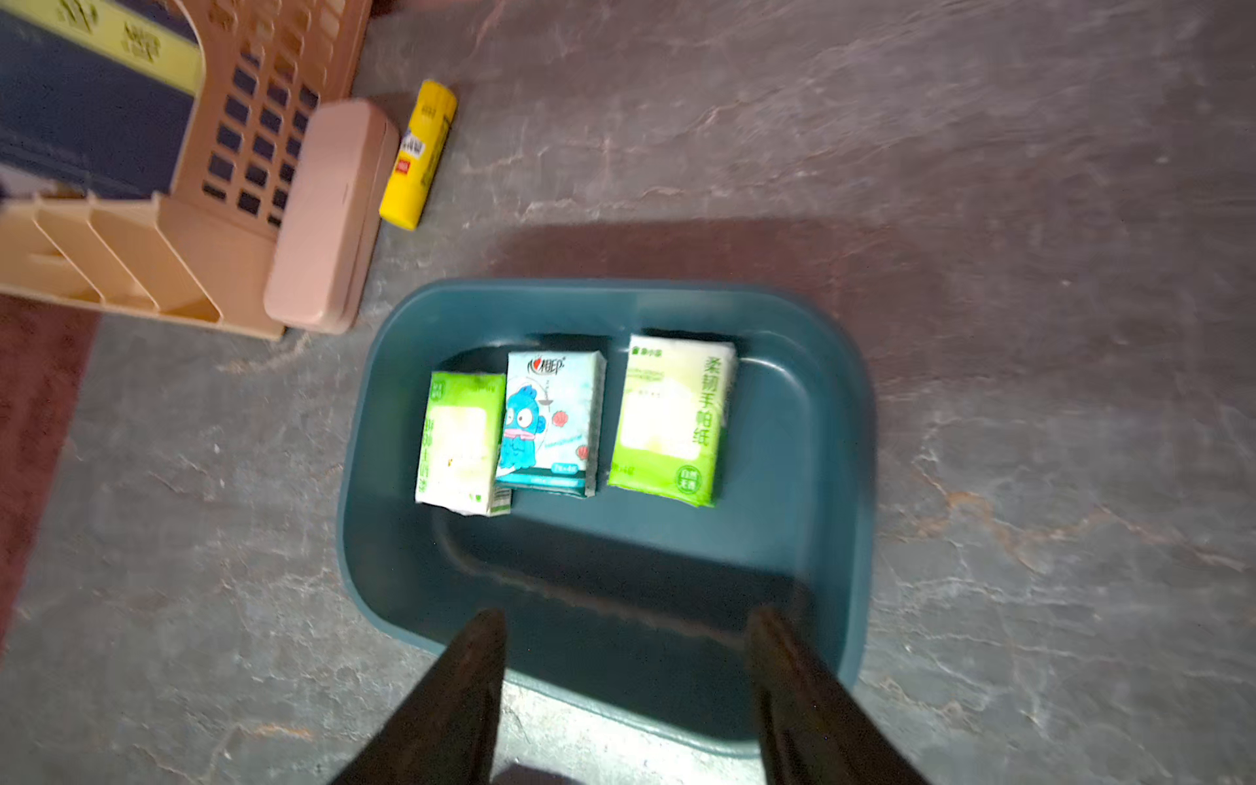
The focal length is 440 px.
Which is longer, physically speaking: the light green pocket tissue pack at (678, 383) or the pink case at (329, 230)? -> the pink case
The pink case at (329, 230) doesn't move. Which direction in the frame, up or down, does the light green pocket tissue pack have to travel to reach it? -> up
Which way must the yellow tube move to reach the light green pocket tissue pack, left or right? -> right
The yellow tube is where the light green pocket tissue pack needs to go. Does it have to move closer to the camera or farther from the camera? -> farther
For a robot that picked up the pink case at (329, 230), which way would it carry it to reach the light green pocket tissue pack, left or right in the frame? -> right
